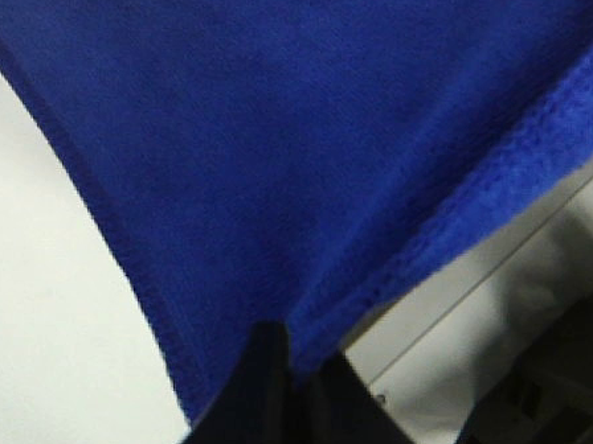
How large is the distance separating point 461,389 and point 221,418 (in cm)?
51.1

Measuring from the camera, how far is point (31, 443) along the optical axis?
307 mm

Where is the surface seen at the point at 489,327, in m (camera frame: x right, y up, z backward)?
(0.160, -0.087, -0.551)

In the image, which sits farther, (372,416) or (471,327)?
(471,327)

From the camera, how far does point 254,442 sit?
79 mm

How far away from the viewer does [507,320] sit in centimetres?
55.3

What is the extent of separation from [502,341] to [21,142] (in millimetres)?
424

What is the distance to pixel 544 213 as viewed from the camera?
53.8 centimetres

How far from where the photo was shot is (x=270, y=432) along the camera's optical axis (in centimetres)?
8.2

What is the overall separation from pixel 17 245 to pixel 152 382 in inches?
3.53

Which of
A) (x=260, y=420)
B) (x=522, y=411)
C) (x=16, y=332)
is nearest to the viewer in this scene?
(x=260, y=420)

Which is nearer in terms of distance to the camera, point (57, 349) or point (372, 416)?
point (372, 416)

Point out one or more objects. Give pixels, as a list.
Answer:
- blue cloth (301, 110)

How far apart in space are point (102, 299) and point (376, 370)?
29.8cm

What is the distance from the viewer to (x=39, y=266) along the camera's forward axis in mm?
290

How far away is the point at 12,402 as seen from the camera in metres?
0.30

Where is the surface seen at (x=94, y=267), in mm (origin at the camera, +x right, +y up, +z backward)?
(-91, -21, -296)

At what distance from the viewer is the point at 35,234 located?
0.29 metres
